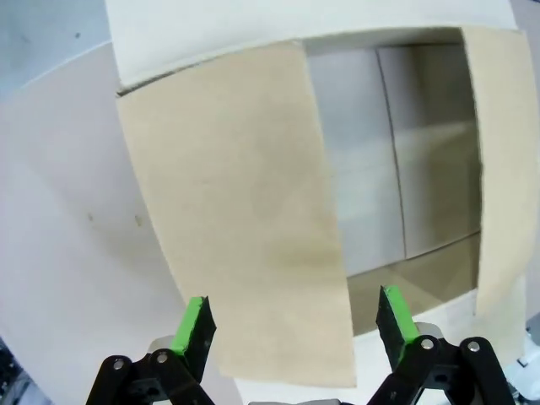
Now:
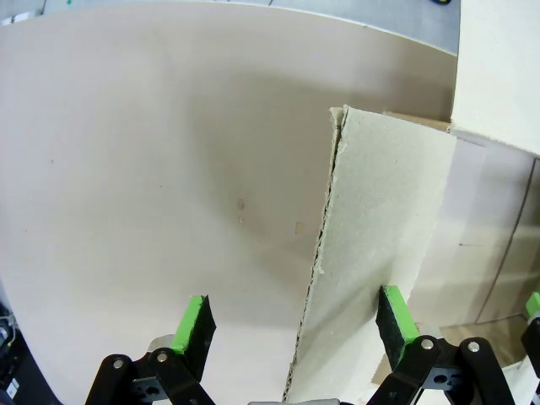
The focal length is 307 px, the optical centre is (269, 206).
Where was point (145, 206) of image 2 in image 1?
[42, 241]
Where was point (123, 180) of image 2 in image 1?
[24, 227]
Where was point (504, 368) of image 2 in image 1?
[442, 304]
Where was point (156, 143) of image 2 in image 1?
[30, 195]
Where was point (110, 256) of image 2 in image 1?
[41, 285]
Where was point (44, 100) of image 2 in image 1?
out of view
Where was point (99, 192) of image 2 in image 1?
[17, 242]
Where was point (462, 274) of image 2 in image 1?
[343, 210]
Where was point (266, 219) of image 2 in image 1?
[112, 222]
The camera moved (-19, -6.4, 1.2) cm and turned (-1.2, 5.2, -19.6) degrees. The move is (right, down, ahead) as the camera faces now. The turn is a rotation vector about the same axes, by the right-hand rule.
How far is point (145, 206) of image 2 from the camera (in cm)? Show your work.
In image 1: (42, 241)
Lens distortion: too large to triangulate
Depth by eye ≈ 26.5 cm
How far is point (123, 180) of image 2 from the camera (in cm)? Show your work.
In image 1: (24, 227)
Lens distortion: too large to triangulate
Depth by eye ≈ 25.5 cm
